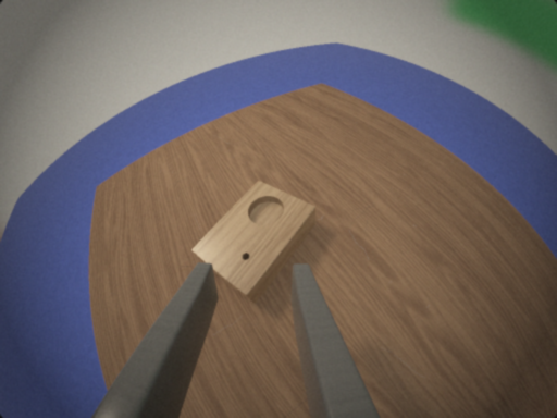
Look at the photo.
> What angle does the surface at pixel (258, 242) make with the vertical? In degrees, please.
~90 deg
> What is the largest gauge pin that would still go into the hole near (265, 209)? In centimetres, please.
~3.0 cm
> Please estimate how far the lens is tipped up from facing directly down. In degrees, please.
~38 deg
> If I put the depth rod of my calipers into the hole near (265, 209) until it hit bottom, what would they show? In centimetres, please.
~0.8 cm
